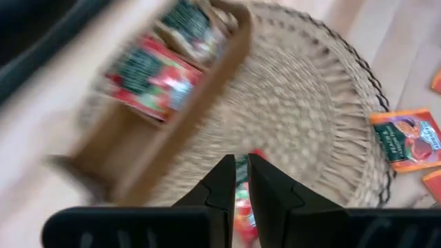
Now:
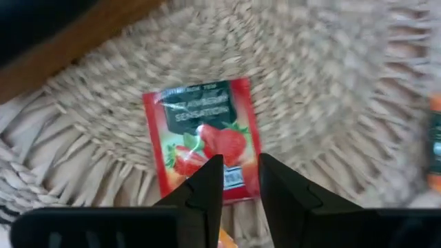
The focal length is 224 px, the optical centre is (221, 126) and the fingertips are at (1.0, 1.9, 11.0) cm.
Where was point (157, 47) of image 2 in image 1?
[204, 149]
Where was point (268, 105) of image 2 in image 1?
[276, 157]
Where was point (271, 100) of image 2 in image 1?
[277, 155]
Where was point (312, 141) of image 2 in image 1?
[311, 169]
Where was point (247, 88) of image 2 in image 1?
[261, 153]
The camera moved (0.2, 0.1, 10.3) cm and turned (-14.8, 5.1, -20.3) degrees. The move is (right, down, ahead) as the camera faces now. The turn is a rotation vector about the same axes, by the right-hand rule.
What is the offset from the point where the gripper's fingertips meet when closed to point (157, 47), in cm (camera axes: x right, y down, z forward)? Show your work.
Same point in image 1: (204, 149)
Lens distortion: small
Without the rotation = (204, 149) rotated by (14.8, -5.1, 20.3) degrees = (187, 81)
Parallax in y = 81 − 47 = 34 px
Pixels from centre = 81 − 126 = -45 px
Depth = (focal length × move down − pixels from centre × move ahead) ÷ parallax = (224 × 0.1 − (-45) × 10.3) ÷ 34 = (22.4 − (-463.5)) ÷ 34 = 485.9 ÷ 34 = 14.3 cm
Right of the camera = (x − centre x) × depth ÷ focal length = (157 − 221) × 14.3 ÷ 224 = -4.1 cm
Down from the camera = (y − centre y) × depth ÷ focal length = (47 − 126) × 14.3 ÷ 224 = -5.0 cm
Offset = (right, down, depth) − fingertips = (-4.1, -5.0, 14.3) − (1.0, 1.9, 11.0) = (-5.1, -6.9, 3.3) cm
Between the fingers? no
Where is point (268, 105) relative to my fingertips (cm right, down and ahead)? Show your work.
Same point in image 1: (276, 157)
Lens distortion: small
Without the rotation = (276, 157) rotated by (14.8, -5.1, 20.3) degrees = (251, 113)
Parallax in x = 251 − 268 = -17 px
Pixels from centre = 251 − 221 = 30 px
Depth = (focal length × move right − pixels from centre × move ahead) ÷ parallax = (224 × 0.2 − 30 × 10.3) ÷ (-17) = (44.8 − 309) ÷ (-17) = -264.2 ÷ (-17) = 15.5 cm
Right of the camera = (x − centre x) × depth ÷ focal length = (268 − 221) × 15.5 ÷ 224 = 3.3 cm
Down from the camera = (y − centre y) × depth ÷ focal length = (105 − 126) × 15.5 ÷ 224 = -1.5 cm
Offset = (right, down, depth) − fingertips = (3.3, -1.5, 15.5) − (1.0, 1.9, 11.0) = (2.3, -3.4, 4.5) cm
Between the fingers? no
